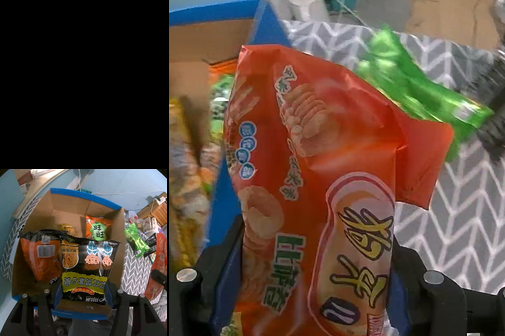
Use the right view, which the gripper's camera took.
Query: Note to self: check how much farther the box near (178, 51) is from the camera than point (284, 157).
Options: 5.9cm | 20.9cm | 11.1cm | 3.1cm
Result: 20.9cm
Query: Note to self: check how much farther point (401, 227) is from the camera than point (311, 207).
Options: 85.0cm | 16.7cm | 49.4cm | 28.8cm
Result: 16.7cm
Query: Note to self: check how much farther point (189, 127) is from the camera than point (374, 56).
Options: 3.0cm | 5.5cm
Result: 5.5cm
